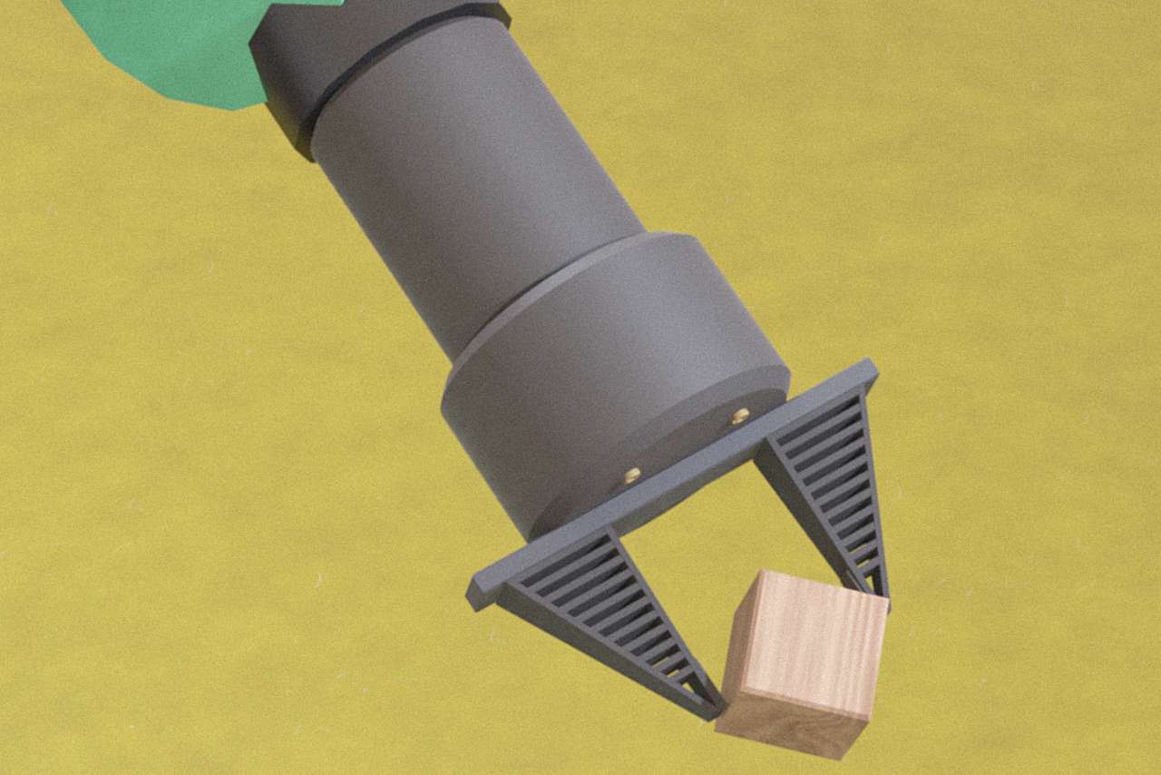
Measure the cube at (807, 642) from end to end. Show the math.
Real span ≈ 4.5 cm
Edge pixels: (783, 748), (821, 583)
Span in the image = sqrt((821 - 783)^2 + (748 - 583)^2) = 169 px
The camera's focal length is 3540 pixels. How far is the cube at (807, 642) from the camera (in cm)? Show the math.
Distance = focal length * real span / span in the image = 3540 * 4.5 / 169 = 94.3 cm
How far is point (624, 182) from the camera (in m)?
3.550
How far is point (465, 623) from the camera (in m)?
2.942
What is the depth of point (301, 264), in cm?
341.4
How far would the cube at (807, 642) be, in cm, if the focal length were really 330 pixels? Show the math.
Distance = focal length * real span / span in the image = 330 * 4.5 / 169 = 8.8 cm
